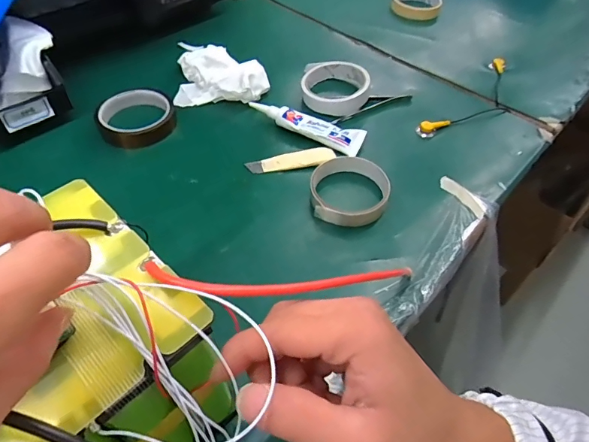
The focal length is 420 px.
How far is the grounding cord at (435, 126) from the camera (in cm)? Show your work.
Edge pixels: (419, 135), (506, 61)
Physical span ≈ 15.3 cm
Apparent span = √((506 - 419)² + (135 - 61)²) = 114 px
Depth = focal length · physical span / apparent span = 420 · 15.3 / 114 = 56.4 cm
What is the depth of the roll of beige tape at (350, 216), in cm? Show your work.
Edge pixels: (310, 191), (391, 191)
Physical span ≈ 8.6 cm
Apparent span = 391 - 310 = 81 px
Depth = focal length · physical span / apparent span = 420 · 8.6 / 81 = 44.6 cm
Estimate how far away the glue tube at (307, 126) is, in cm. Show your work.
Edge pixels: (247, 104), (364, 139)
Physical span ≈ 15.0 cm
Apparent span = √((364 - 247)² + (139 - 104)²) = 122 px
Depth = focal length · physical span / apparent span = 420 · 15.0 / 122 = 51.6 cm
